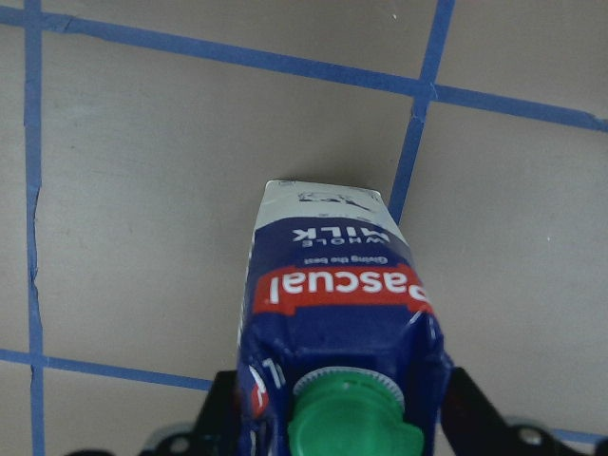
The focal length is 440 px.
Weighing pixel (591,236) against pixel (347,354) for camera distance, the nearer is pixel (347,354).
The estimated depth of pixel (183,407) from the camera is 13.8 inches.
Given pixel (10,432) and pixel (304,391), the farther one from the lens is pixel (10,432).
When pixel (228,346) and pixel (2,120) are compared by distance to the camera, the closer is pixel (2,120).
